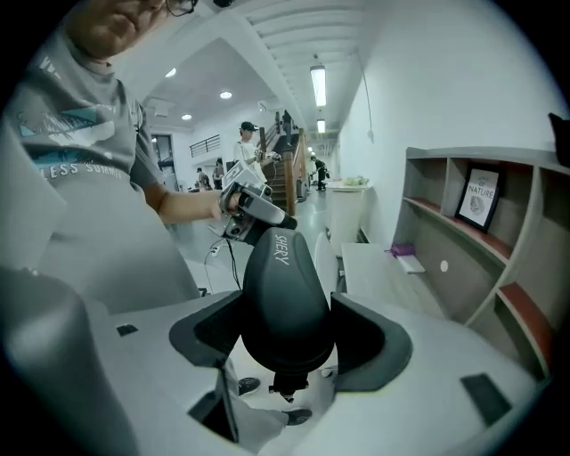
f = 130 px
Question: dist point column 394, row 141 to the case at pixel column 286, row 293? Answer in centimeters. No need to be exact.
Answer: Roughly 137cm

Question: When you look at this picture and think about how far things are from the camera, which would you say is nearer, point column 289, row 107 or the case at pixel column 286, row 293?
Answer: The case at pixel column 286, row 293

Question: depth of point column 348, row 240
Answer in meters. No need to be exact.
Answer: Roughly 1.41m

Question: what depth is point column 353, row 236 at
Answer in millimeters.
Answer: Roughly 1380mm

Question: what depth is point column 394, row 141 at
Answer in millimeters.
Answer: Roughly 817mm

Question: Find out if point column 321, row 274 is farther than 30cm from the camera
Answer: Yep

